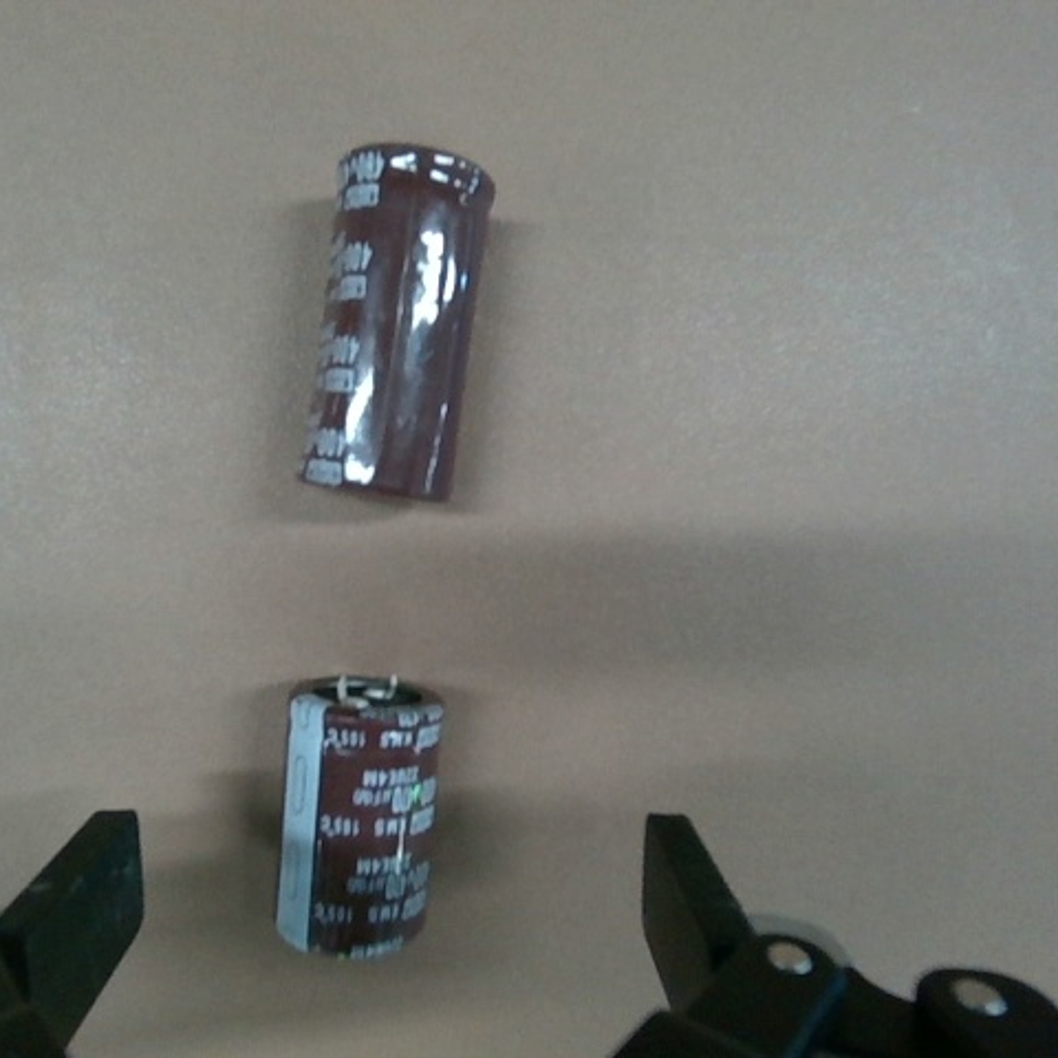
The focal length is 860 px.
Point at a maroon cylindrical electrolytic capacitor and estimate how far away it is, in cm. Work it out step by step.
Pixel: (411, 203)
Endpoints: (372, 490), (421, 147)
Size in the image = √((421 - 372)² + (490 - 147)²) = 346 px
True size ≈ 6.0 cm
Distance from the camera = focal length × true size / size in the image = 860 × 6.0 / 346 = 14.9 cm
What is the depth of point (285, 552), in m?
0.178
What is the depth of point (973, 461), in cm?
19.0
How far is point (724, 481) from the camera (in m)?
0.185
